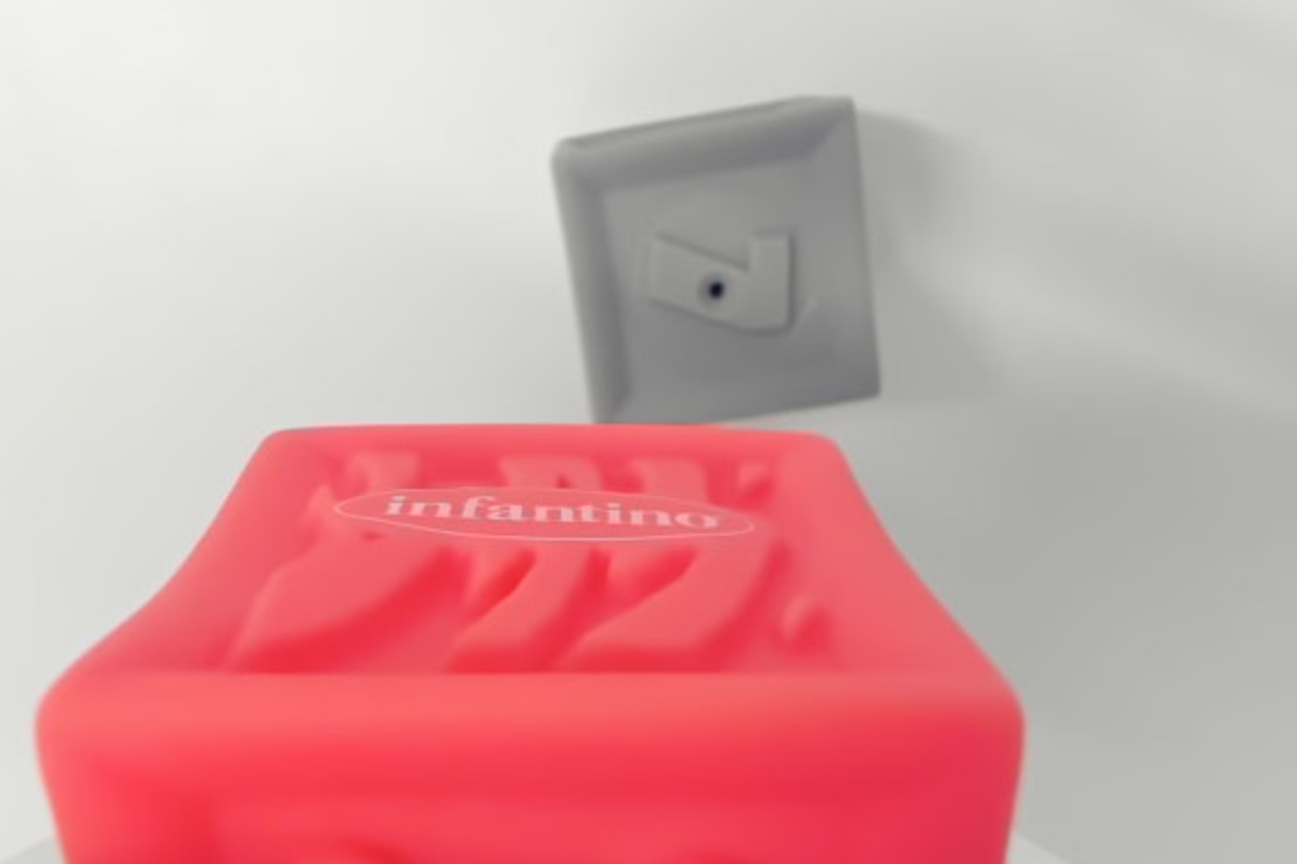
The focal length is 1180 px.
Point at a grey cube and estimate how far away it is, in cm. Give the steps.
Position in the image: (716, 231)
Opposite edges: (575, 289), (865, 242)
Apparent size = sqrt((865 - 575)^2 + (289 - 242)^2) = 294 px
Physical size: about 5.4 cm
Distance from the camera = focal length * physical size / apparent size = 1180 * 5.4 / 294 = 21.7 cm
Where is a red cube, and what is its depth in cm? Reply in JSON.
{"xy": [699, 818], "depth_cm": 7.0}
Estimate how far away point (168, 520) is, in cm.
28.4
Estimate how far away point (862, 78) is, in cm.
25.3
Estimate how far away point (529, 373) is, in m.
0.273
